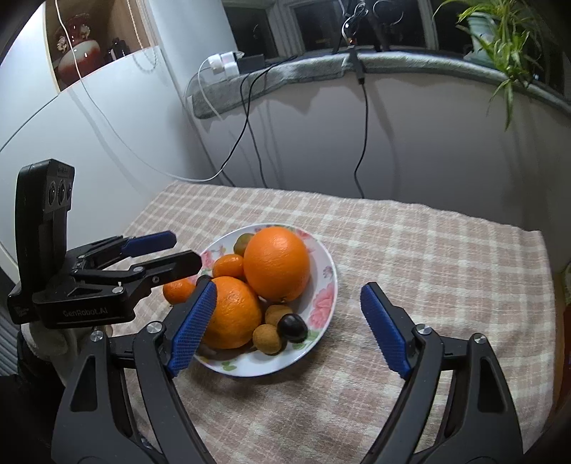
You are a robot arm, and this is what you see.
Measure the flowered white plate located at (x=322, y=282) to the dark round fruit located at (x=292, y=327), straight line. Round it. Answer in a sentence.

That's roughly 0.06m.

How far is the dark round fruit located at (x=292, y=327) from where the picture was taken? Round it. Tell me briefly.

0.16m from the camera.

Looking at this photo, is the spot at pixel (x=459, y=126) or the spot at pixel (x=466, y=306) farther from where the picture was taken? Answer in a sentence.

It would be the spot at pixel (x=459, y=126).

